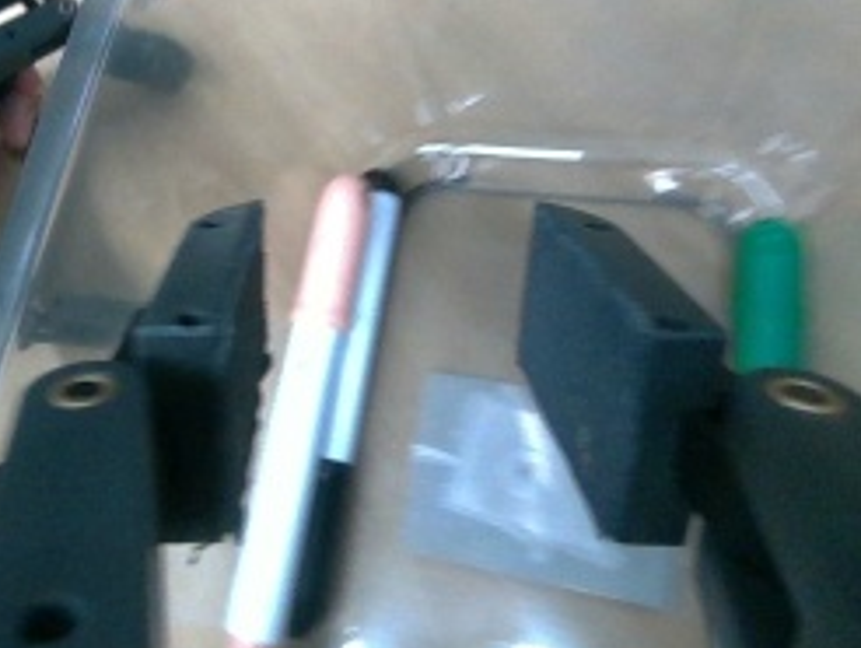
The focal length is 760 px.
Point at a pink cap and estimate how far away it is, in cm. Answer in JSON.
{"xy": [341, 225], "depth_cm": 22.1}
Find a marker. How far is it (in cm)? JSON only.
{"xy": [281, 488], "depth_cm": 20.3}
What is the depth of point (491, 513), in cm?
21.1
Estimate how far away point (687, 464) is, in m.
0.075
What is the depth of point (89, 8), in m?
0.142
